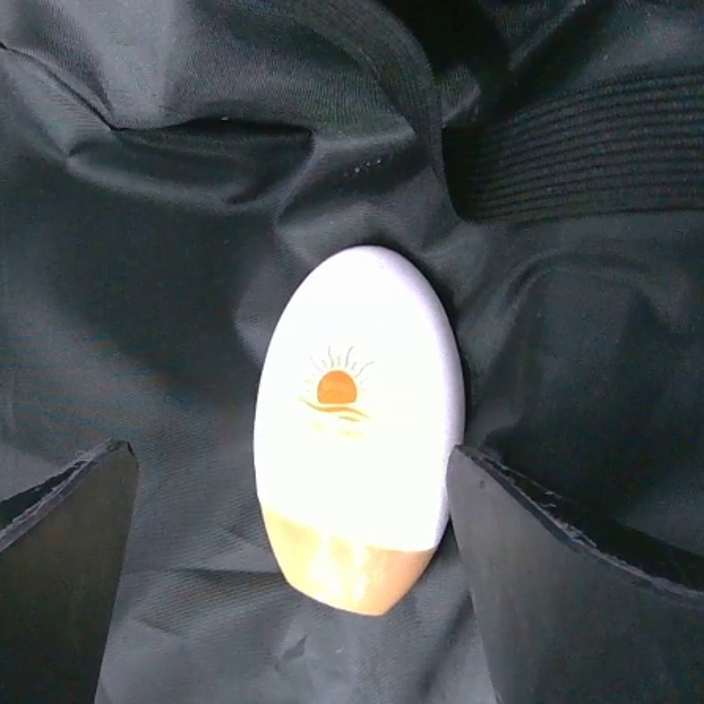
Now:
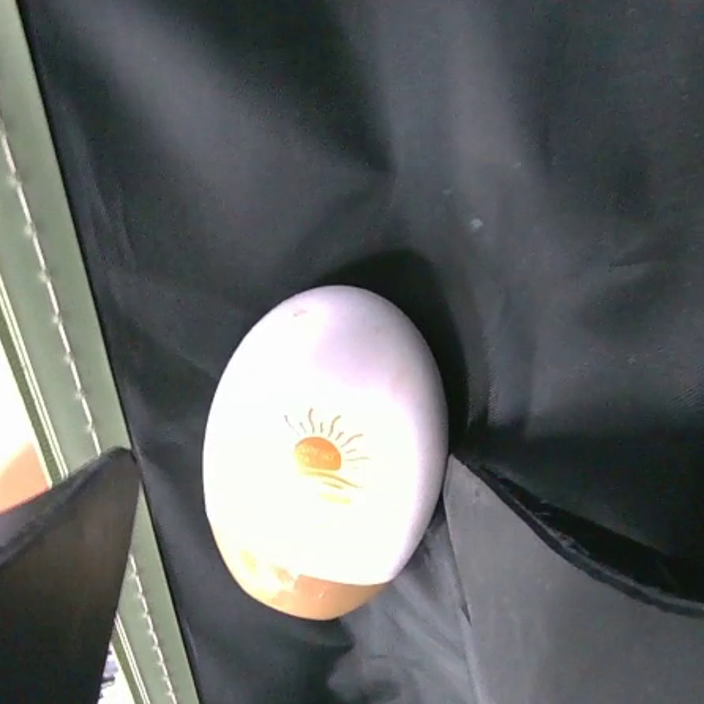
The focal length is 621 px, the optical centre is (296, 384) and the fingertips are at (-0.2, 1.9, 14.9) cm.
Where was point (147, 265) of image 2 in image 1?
[25, 438]
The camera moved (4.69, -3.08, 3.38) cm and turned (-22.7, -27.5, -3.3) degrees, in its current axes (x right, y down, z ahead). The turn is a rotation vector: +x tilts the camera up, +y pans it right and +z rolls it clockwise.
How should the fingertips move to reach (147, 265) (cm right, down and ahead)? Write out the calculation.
Match in image 1: (25, 438)
Lens distortion: small
With the camera's turn undone = (25, 438) rotated by (22.7, 27.5, 3.3) degrees = (342, 180)
Parallax in x = 342 - 147 = 195 px
Pixels from centre = 342 - 296 = 46 px
Depth = (focal length * move right - pixels from centre * move ahead) / parallax = (621 * 4.69 - 46 * 3.38) / 195 = (2912.49 - 155.48) / 195 = 2757.01 / 195 = 14.1 cm
Right of the camera = (x - centre x) * depth / focal length = (147 - 296) * 14.1 / 621 = -3.4 cm
Down from the camera = (y - centre y) * depth / focal length = (265 - 384) * 14.1 / 621 = -2.7 cm
From the fingertips = (right, down, depth) - fingertips = (-3.4, -2.7, 14.1) - (-0.2, 1.9, 14.9) = (-3.2, -4.6, -0.8) cm
Between the fingers? no
